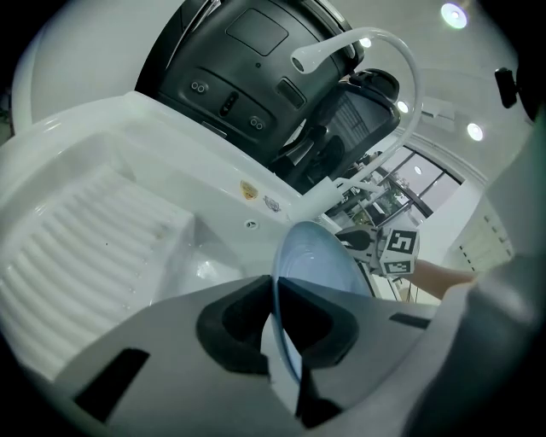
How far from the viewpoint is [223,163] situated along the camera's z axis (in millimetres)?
221

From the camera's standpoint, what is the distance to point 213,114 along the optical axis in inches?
13.69

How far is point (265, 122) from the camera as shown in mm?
410

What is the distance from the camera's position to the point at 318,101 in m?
0.414

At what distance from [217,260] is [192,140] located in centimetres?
24.5

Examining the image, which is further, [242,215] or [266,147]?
[266,147]

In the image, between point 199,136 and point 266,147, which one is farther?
point 266,147

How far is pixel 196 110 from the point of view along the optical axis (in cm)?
32.1

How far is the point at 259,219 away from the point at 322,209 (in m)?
0.125

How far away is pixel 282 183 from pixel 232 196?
0.465 ft

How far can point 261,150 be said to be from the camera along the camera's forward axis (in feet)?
1.623

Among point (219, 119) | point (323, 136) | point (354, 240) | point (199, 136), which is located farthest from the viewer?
point (323, 136)

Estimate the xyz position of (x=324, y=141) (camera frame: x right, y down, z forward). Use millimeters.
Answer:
(266, -391, 583)

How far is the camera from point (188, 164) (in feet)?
0.549

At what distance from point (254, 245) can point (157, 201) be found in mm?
196

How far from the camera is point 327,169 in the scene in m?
0.618

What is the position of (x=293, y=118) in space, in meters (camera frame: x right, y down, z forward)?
(0.076, -0.378, 0.420)

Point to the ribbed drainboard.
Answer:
(95, 231)
